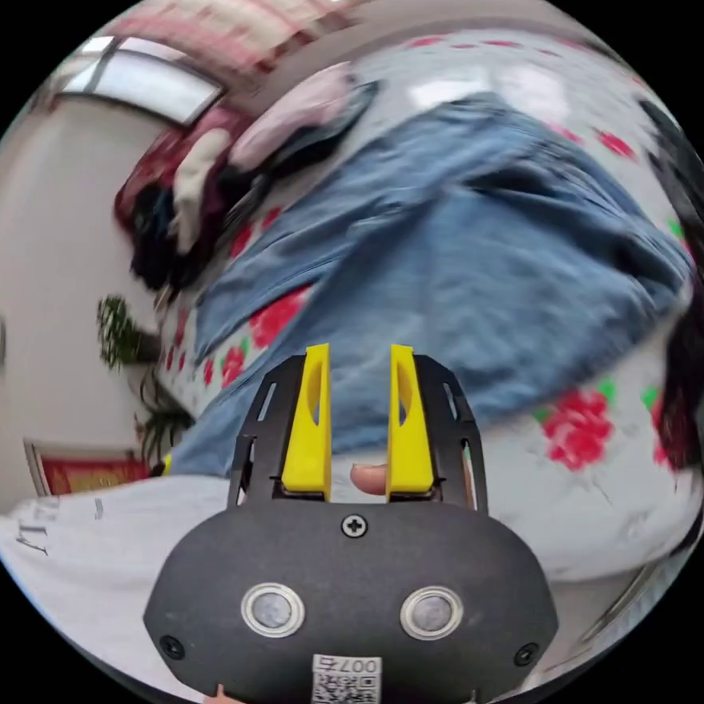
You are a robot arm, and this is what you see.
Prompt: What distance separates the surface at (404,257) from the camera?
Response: 0.251 m

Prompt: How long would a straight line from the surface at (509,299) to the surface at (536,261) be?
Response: 0.052 m

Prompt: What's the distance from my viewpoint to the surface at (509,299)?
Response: 0.190 m

